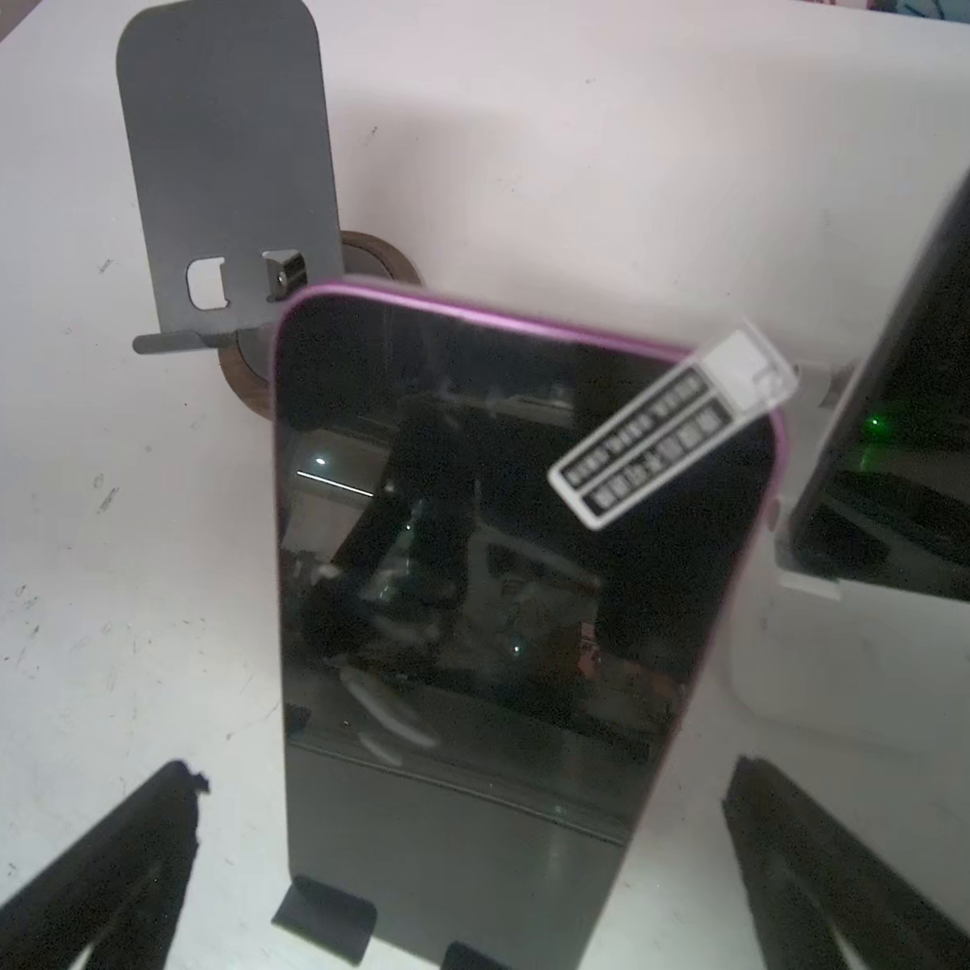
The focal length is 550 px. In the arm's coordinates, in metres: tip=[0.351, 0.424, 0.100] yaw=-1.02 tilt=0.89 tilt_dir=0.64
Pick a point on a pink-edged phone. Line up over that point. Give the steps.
Pink-edged phone: pixel (518, 588)
Spot straight below the gripper: (474, 788)
Gap right in the picture ≈ 0.010 m
Gap up in the picture ≈ 0.026 m
Picture right, in the arm's axes = (cos(yaw), sin(yaw)) = (cos(-1.02), sin(-1.02)) = (0.523, -0.852)
Picture up, in the arm's axes = (-sin(yaw), cos(yaw)) = (0.852, 0.523)
Move = gap right × picture right + gap up × picture up = 0.010 × (0.523, -0.852) + 0.026 × (0.852, 0.523) = (0.027, 0.005) m
Target = tip + move = (0.351, 0.424) + (0.027, 0.005) = (0.378, 0.429) m
Distance to move = √(0.027² + 0.005²) = 0.027 m
Lined up before moving (within 0.02 m)? 0.027 ≥ 0.02, so no
